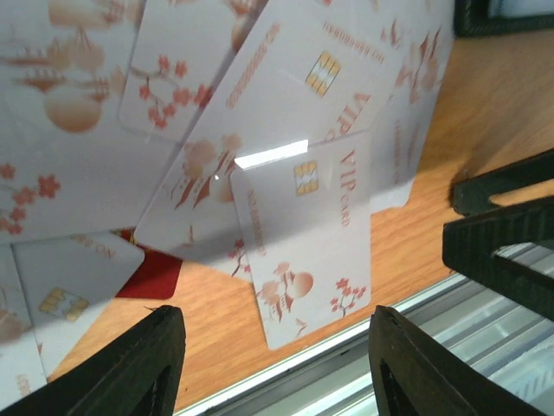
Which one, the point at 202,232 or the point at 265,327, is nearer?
the point at 202,232

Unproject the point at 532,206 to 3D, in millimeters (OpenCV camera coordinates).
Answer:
(72, 0, 93)

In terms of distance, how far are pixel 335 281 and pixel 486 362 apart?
15.8 centimetres

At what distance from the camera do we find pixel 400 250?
0.160 metres

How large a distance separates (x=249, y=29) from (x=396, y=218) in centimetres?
10.0

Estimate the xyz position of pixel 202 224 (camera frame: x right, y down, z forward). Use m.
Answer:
(-0.024, 0.006, 0.113)

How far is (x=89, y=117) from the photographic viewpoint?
0.089 meters

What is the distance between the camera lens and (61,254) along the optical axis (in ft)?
0.321

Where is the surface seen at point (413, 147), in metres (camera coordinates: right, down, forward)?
(0.058, -0.024, 0.140)

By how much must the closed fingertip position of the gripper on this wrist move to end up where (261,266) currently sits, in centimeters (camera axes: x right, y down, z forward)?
(-0.5, -1.1, 3.3)

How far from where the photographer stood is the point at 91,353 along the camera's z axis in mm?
113

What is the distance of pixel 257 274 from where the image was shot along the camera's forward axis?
0.129m

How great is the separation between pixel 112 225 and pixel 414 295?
0.165 meters

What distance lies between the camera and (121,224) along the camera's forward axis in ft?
0.334

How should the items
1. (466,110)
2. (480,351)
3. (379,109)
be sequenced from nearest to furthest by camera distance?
(379,109)
(466,110)
(480,351)

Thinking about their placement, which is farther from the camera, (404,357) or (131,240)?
(131,240)

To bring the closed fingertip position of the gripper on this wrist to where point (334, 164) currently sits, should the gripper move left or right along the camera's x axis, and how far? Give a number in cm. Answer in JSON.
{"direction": "right", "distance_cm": 2.2}

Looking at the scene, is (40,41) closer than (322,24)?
Yes

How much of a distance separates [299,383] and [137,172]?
13.6cm

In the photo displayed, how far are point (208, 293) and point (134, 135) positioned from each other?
0.062 metres

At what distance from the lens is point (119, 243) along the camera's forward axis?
10.4 centimetres

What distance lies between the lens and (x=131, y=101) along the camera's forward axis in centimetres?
9.2

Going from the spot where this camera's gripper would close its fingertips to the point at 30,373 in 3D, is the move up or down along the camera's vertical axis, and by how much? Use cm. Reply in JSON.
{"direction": "down", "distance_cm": 1.9}

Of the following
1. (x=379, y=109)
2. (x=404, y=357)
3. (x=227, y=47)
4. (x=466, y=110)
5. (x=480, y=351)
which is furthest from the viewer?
(x=480, y=351)

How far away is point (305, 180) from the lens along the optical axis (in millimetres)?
123

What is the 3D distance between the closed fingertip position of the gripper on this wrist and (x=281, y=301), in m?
0.044

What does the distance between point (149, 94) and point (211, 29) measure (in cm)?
2.5
